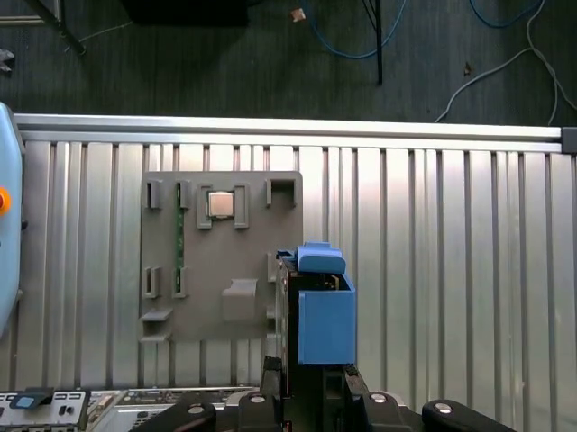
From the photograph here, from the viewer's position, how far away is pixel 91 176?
458 mm

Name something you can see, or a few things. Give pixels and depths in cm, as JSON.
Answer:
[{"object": "disk", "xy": [325, 315], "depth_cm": 12.4}, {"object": "square chip", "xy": [221, 205], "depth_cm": 45.1}, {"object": "grey tray", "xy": [217, 271], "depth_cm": 45.7}, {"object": "table", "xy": [451, 271], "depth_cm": 48.3}]

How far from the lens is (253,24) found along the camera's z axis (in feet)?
4.305

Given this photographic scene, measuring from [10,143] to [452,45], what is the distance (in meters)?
1.469

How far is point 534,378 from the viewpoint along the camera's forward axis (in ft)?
1.586

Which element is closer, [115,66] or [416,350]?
[416,350]

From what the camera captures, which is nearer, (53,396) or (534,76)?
(53,396)

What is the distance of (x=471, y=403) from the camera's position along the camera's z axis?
0.478m

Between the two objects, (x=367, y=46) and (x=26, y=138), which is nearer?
(x=26, y=138)

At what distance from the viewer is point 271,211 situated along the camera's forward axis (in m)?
0.464

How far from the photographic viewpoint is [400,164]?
48.6 cm

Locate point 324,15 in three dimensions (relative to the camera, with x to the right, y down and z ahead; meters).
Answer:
(0.133, -0.769, 1.330)

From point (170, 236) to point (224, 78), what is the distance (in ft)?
3.291

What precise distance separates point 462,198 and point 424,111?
3.195 feet

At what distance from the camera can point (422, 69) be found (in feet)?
4.424

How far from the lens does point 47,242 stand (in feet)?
1.481

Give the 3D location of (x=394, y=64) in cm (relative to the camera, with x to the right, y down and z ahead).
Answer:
(40.1, -59.1, 134.2)

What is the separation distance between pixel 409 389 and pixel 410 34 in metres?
1.320
